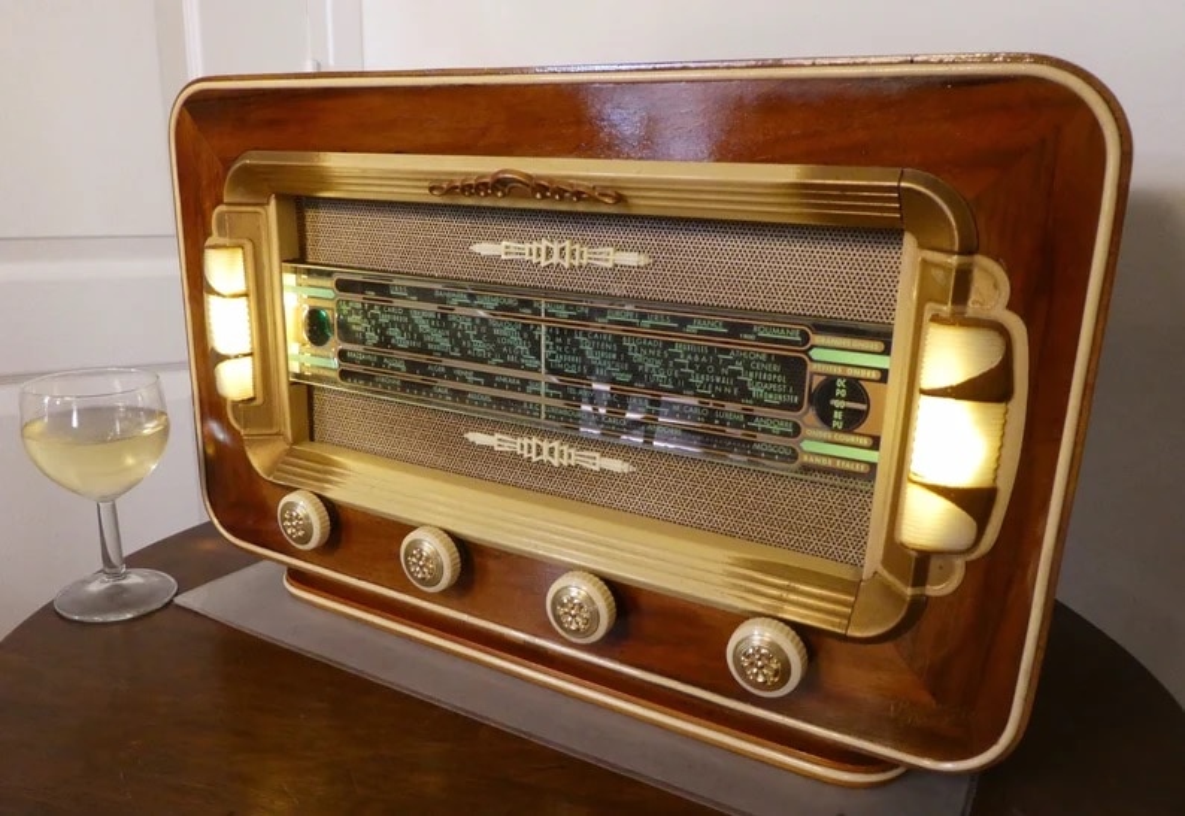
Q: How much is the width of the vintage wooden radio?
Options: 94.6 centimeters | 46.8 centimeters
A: 46.8 centimeters
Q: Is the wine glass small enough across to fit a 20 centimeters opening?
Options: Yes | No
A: Yes
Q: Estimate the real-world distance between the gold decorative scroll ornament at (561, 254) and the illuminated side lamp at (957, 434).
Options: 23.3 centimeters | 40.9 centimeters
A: 23.3 centimeters
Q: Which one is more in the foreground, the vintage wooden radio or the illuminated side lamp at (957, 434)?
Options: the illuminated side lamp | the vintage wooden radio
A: the illuminated side lamp
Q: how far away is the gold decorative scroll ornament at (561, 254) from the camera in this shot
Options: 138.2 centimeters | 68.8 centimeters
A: 68.8 centimeters
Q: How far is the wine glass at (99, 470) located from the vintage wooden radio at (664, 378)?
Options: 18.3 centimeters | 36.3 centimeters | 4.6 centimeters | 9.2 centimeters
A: 36.3 centimeters
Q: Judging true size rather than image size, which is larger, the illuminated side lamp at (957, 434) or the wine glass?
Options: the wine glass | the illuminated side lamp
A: the wine glass
